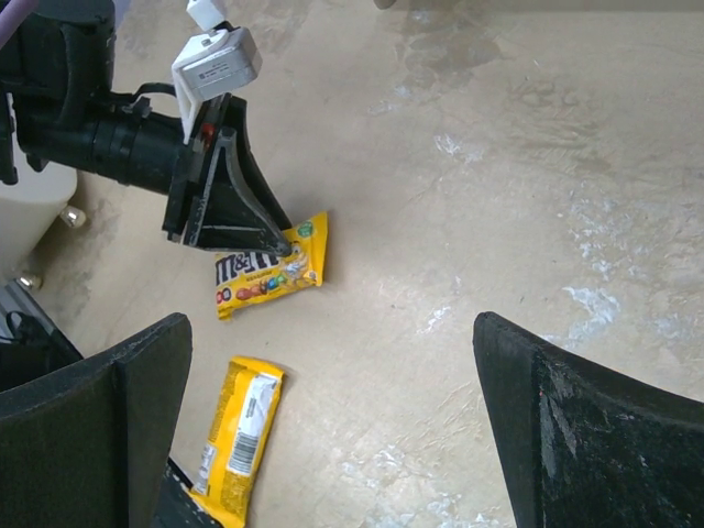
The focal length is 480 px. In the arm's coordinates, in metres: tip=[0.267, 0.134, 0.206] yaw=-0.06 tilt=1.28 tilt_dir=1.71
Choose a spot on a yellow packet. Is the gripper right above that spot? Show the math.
Yellow packet: at (249, 396)
Where the gripper would land: (505, 378)
Error right in the image ≈ -0.200 m
Error up in the image ≈ -0.004 m
Image right, in the arm's axes = (cos(yaw), sin(yaw)) = (cos(-0.06), sin(-0.06)) = (0.998, -0.060)
Image up, in the arm's axes = (-sin(yaw), cos(yaw)) = (0.060, 0.998)
Move = error right · image right + error up · image up = -0.200 · (0.998, -0.060) + (-0.004) · (0.060, 0.998) = (-0.200, 0.008) m
Goal = tip + move = (0.267, 0.134) + (-0.200, 0.008) = (0.067, 0.142) m
Distance to move = √((-0.200)² + 0.008²) = 0.200 m
Lined up (within 0.02 m)? 0.200 ≥ 0.02, so no
